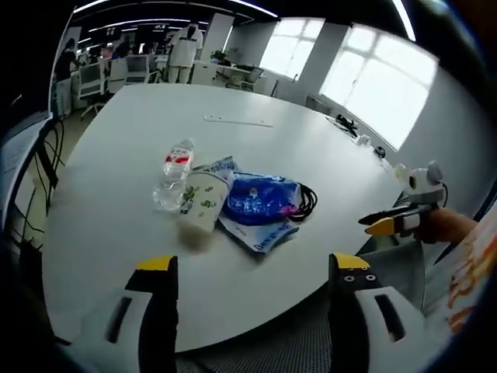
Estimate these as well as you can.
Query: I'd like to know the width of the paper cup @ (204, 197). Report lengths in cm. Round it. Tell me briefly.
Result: Close to 6 cm.
